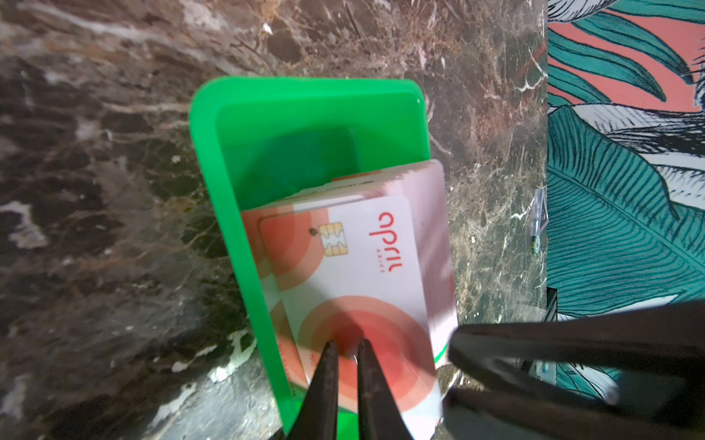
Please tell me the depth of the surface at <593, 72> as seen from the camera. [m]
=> About 0.418 m from the camera.
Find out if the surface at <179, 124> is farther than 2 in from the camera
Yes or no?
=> yes
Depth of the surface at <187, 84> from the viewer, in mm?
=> Its depth is about 87 mm.
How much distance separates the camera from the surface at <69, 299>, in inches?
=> 2.8 in.
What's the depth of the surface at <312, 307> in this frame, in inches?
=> About 3.4 in from the camera.
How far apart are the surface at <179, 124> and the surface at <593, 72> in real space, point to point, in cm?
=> approx 61.4 cm
